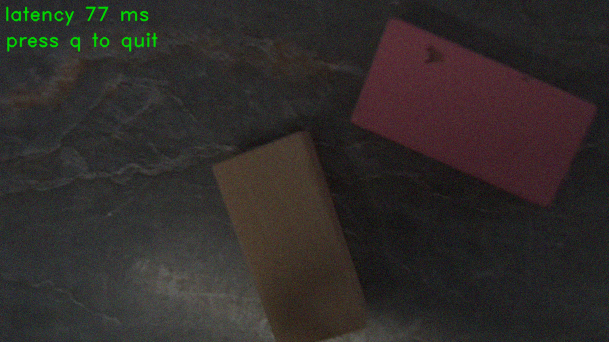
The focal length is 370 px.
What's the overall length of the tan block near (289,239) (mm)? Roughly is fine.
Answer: 59 mm
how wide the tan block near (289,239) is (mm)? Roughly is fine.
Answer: 31 mm
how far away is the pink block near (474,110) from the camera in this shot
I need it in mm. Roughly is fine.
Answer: 101 mm
